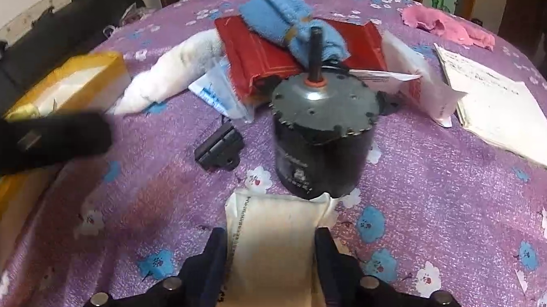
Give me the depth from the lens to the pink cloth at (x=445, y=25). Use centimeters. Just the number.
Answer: 30.8
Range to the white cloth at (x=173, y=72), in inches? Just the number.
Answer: 8.2
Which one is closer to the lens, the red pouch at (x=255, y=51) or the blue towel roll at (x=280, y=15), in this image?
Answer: blue towel roll
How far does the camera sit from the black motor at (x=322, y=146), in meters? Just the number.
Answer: 0.115
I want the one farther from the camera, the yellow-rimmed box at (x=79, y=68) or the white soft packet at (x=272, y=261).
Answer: yellow-rimmed box
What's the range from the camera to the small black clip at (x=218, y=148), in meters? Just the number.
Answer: 0.156
